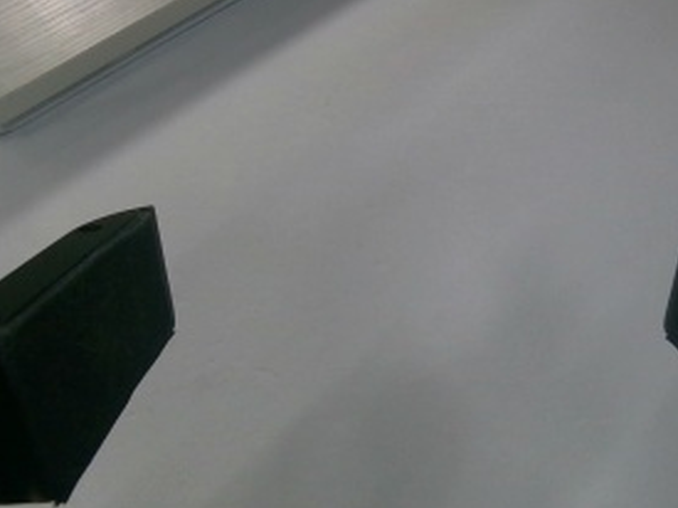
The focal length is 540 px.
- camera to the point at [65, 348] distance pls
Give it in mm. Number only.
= 72
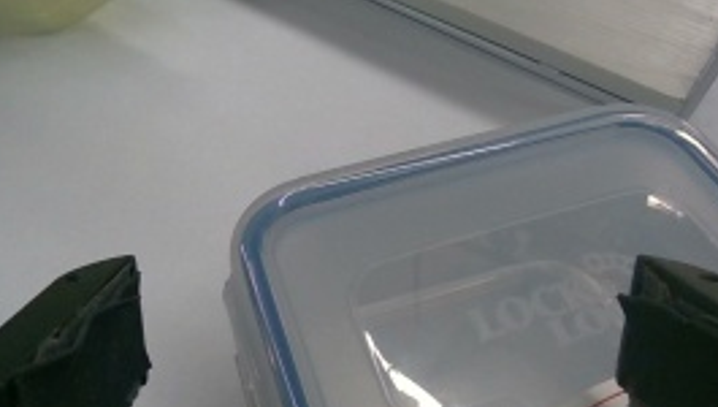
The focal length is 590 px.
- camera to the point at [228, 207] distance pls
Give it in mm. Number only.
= 222
